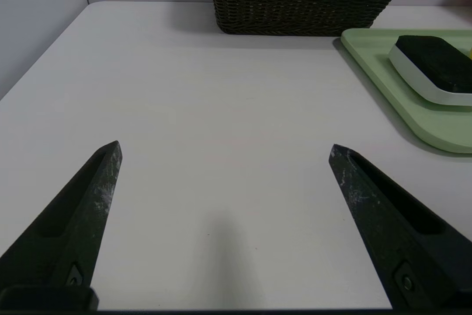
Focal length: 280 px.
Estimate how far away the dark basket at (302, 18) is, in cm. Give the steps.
Physical span ≈ 23.2 cm
Opposite edges: (216, 18), (375, 18)
Span in pixels = 375 - 216 = 159 px
Depth = focal length * physical span / span in pixels = 280 * 23.2 / 159 = 40.9 cm
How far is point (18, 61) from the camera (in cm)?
35.4
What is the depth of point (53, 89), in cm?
32.0
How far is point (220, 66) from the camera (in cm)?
36.0
